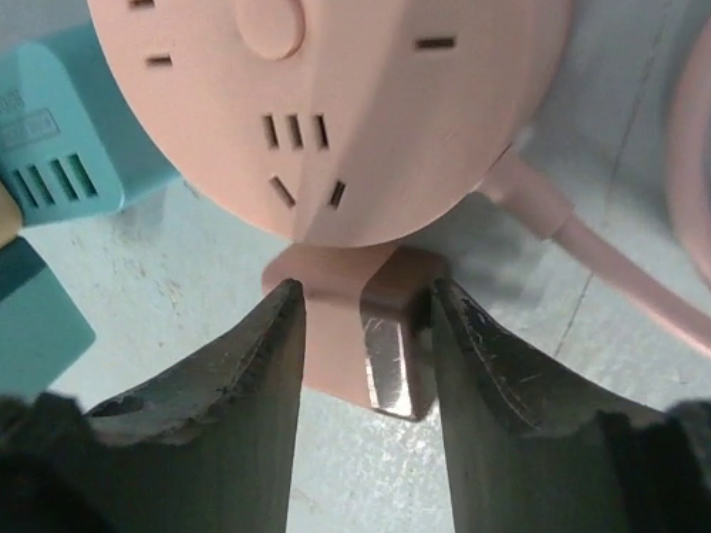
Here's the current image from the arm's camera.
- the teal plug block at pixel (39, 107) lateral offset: 3.4 inches to the left
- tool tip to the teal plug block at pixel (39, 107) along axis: 1.7 inches
